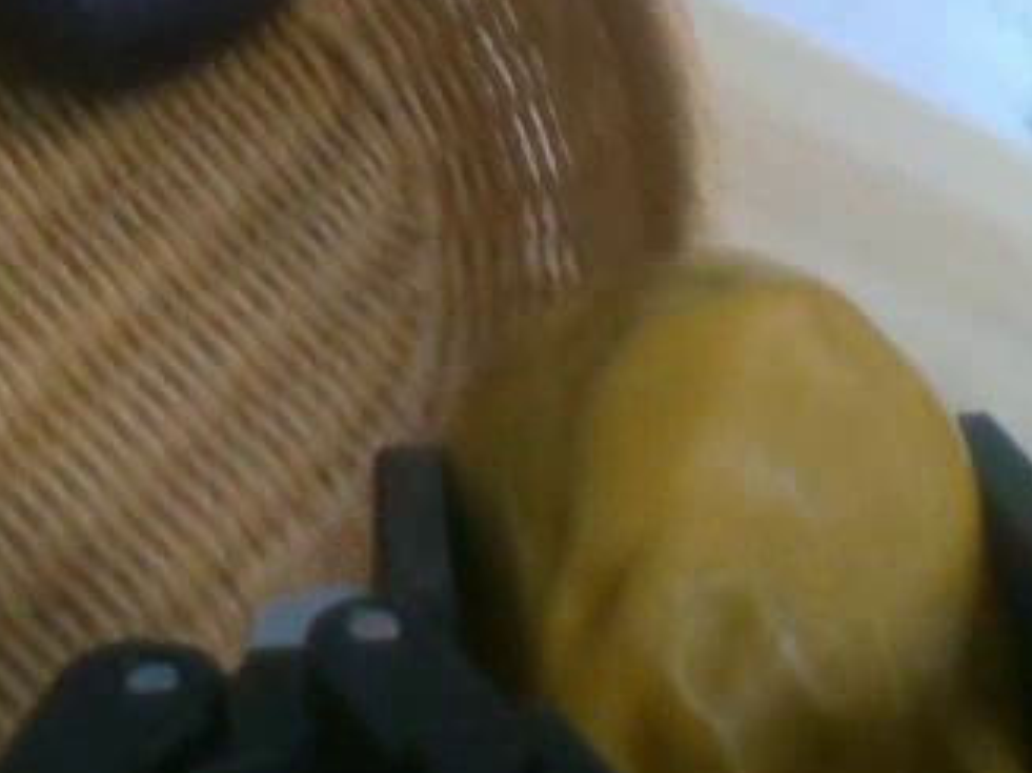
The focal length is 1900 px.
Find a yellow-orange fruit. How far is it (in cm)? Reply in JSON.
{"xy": [743, 547], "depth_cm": 15.2}
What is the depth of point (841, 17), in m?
0.45
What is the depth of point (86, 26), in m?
0.37
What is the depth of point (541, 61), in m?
0.40
